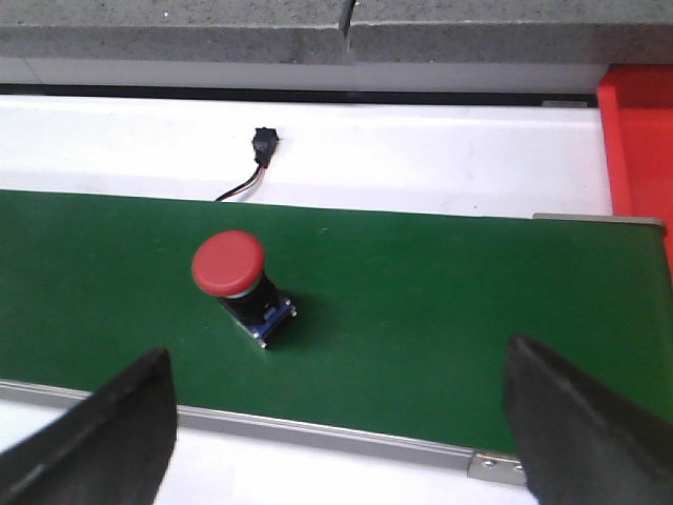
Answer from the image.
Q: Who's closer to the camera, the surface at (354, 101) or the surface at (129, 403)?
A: The surface at (129, 403).
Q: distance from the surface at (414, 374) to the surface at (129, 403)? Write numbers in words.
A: Twenty-three centimetres.
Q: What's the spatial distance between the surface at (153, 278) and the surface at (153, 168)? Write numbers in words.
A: Nineteen centimetres.
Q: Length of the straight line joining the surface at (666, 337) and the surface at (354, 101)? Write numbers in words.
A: Thirty-four centimetres.
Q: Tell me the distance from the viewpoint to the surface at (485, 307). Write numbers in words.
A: Thirty-one centimetres.
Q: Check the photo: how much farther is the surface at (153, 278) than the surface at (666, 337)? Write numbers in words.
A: Seven centimetres.
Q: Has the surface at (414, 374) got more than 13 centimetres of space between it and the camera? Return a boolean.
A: True
